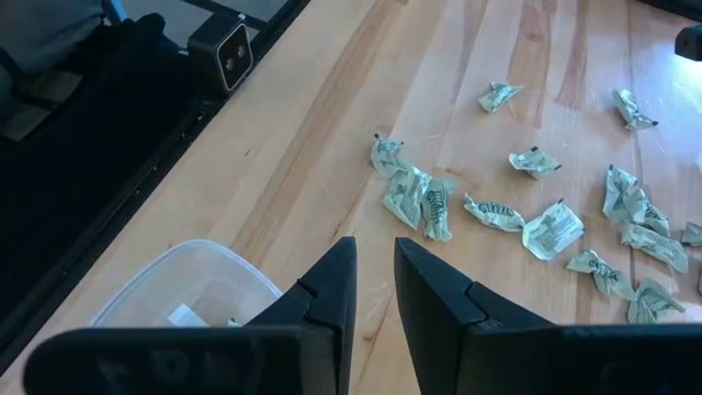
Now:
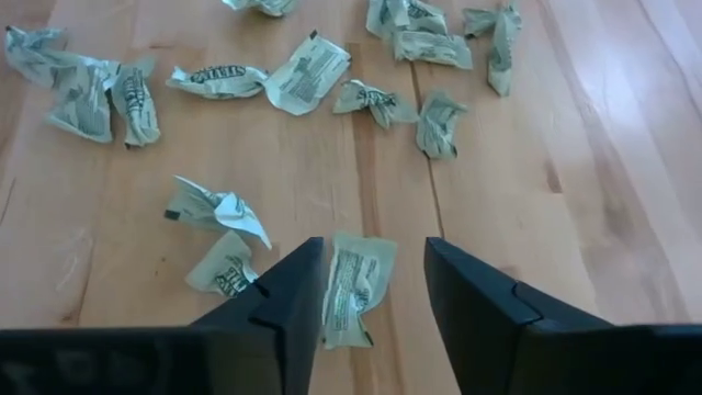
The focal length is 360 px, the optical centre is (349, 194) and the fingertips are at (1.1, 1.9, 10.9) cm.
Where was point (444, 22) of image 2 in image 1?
[668, 227]
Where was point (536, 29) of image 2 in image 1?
out of view
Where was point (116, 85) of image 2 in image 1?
[425, 191]
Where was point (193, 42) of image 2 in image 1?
[473, 176]
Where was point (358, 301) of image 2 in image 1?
out of view
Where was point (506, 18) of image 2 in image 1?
out of view
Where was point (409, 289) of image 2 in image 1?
out of view
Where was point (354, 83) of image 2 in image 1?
[592, 253]
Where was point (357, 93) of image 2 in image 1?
[589, 260]
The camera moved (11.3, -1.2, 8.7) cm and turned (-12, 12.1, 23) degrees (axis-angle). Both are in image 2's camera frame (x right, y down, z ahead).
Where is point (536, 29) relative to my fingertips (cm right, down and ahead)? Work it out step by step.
In image 1: out of view, so can't triangulate
Depth ≈ 27.7 cm
Right of the camera ≈ 14.7 cm
Down from the camera ≈ -12.9 cm
Offset = (right, down, depth) - fingertips = (14.7, -12.9, 27.7) - (1.1, 1.9, 10.9) = (13.6, -14.8, 16.8) cm
Would the fingertips close on that exact spot? no
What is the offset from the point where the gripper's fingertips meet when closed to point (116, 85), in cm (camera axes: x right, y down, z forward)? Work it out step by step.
In image 1: (425, 191)
Lens distortion: small
With the camera's turn undone = (425, 191) rotated by (12, -12.1, -23) degrees = (328, 102)
Shift in x = 328 - 116 = 212 px
Pixels from centre = 328 - 349 = -21 px
Depth = (focal length · move right - pixels from centre · move ahead) / shift = (360 · 11.3 - (-21) · 8.7) / 212 = (4068 - (-182.7)) / 212 = 4250.7 / 212 = 20.1 cm
Right of the camera ≈ -13.2 cm
Down from the camera ≈ -6.2 cm
Offset = (right, down, depth) - fingertips = (-13.2, -6.2, 20.1) - (1.1, 1.9, 10.9) = (-14.3, -8.1, 9.2) cm
Would the fingertips close on that exact spot? no
